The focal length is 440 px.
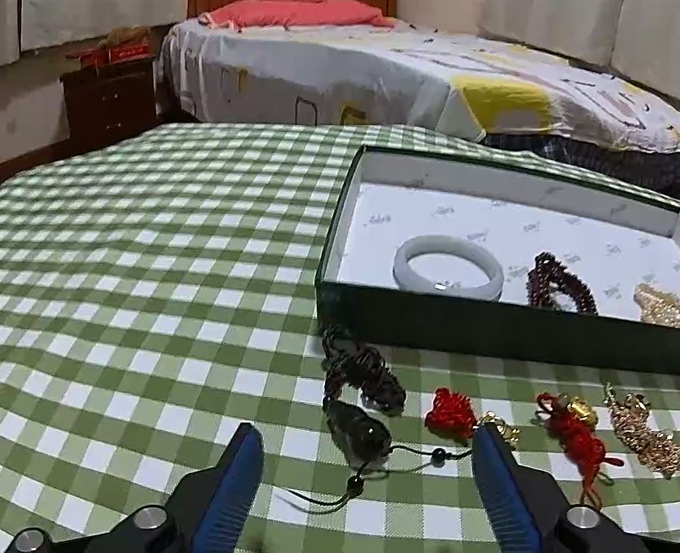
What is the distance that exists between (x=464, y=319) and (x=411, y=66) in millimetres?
554

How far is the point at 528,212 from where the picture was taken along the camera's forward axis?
1.174 feet

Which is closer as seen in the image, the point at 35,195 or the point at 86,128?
the point at 35,195

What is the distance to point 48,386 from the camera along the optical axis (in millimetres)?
183

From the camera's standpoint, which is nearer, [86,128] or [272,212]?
[272,212]

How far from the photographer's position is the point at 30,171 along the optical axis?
1.421 ft

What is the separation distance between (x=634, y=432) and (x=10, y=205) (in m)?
0.551

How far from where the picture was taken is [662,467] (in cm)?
15.0

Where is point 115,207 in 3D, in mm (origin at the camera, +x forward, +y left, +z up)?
(346, 198, 65)

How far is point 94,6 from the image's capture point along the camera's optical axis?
5.438ft

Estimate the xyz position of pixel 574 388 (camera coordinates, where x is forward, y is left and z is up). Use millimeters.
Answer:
(195, -120, -55)

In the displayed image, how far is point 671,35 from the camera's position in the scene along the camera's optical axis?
113.8cm

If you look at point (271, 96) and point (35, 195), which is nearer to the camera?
point (35, 195)

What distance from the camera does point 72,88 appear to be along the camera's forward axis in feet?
5.265

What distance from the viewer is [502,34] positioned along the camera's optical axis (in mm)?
1871

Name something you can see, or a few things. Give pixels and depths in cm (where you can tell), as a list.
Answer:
- dark red bead bracelet (559, 285)
- green-and-white checked cloth (120, 292): 24.6 cm
- bed (404, 72): 63.2 cm
- cord (357, 423)
- dark nightstand (109, 97): 173.9 cm
- dark green tray (546, 347): 20.3 cm

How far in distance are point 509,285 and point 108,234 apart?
29.4cm

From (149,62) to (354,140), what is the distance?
1.812m
